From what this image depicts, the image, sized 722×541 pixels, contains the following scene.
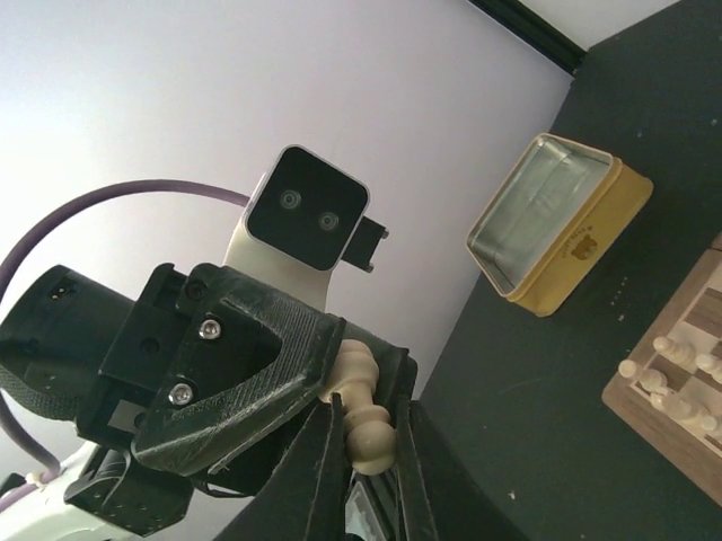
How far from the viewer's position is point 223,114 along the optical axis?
0.644 metres

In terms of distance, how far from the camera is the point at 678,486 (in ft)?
0.986

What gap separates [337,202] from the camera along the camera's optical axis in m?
0.188

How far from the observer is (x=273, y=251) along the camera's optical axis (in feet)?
0.614

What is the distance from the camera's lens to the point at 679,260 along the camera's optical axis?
377 millimetres

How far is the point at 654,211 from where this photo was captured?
1.394 ft

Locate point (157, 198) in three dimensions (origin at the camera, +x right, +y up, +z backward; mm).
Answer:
(-286, 105, -631)

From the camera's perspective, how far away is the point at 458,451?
0.533 metres

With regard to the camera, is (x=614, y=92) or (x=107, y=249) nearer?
(x=614, y=92)

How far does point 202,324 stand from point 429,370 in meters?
0.648

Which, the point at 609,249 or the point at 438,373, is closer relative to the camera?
the point at 609,249

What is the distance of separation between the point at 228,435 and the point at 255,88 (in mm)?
633

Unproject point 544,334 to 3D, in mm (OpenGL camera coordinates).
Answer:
(209, -69, -490)

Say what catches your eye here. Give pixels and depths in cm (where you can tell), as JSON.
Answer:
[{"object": "tan chessman", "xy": [369, 435], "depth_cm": 8.3}, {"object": "yellow tin", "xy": [557, 220]}]

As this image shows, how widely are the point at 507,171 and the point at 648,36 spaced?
25.7 cm

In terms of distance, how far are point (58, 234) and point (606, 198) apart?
2.254 ft

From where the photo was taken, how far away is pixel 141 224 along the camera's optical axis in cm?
63.1

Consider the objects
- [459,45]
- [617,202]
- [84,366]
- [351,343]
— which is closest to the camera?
[351,343]
